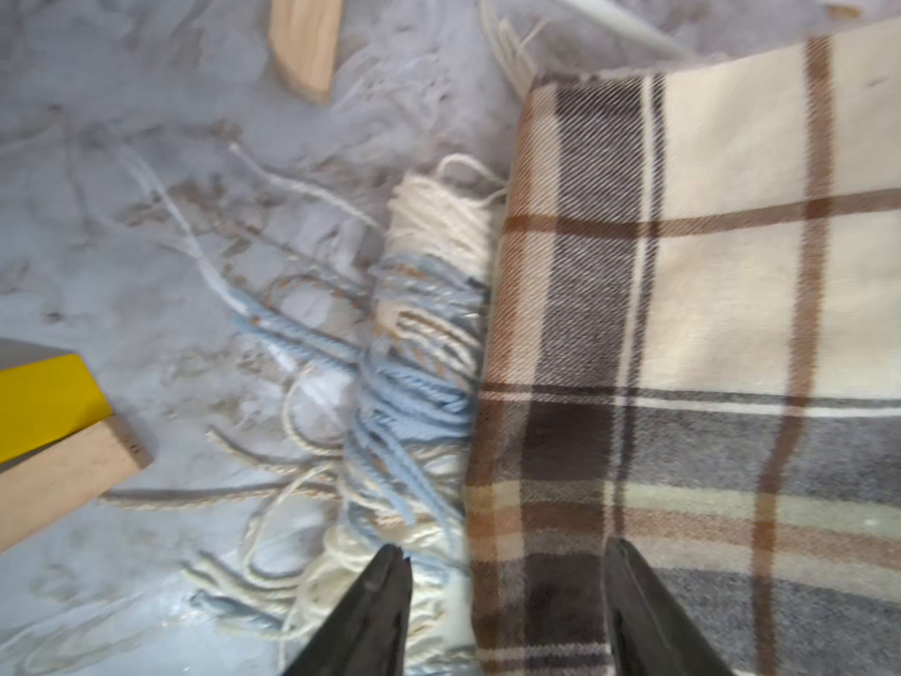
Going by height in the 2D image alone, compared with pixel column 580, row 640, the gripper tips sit higher.
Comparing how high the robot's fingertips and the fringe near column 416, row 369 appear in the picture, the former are lower.
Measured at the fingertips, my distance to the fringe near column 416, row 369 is 117 millimetres.
